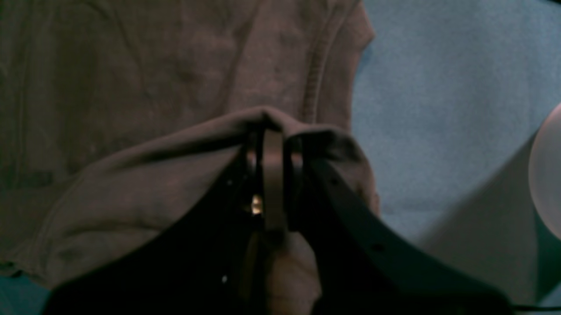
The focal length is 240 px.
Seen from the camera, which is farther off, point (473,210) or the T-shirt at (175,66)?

T-shirt at (175,66)

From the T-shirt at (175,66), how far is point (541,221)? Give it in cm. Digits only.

24

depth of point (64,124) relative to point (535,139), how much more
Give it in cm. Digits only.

2

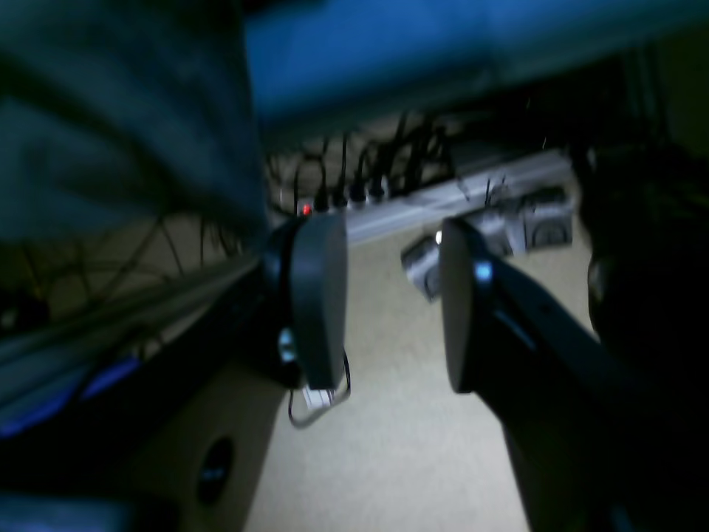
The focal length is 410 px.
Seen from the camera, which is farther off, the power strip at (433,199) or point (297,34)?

power strip at (433,199)

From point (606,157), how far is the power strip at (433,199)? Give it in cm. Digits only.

33

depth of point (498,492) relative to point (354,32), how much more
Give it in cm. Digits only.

84

